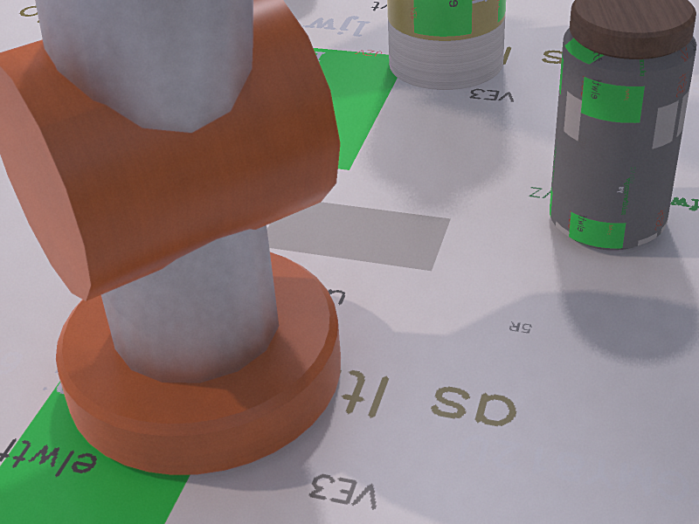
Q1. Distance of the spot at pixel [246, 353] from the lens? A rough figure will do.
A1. about 51 centimetres

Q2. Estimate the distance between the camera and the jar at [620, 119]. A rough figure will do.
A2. about 56 centimetres

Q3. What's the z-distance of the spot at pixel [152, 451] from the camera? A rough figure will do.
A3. about 49 centimetres

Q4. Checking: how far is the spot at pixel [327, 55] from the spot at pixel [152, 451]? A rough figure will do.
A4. about 43 centimetres

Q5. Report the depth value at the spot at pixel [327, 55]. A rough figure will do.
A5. about 84 centimetres

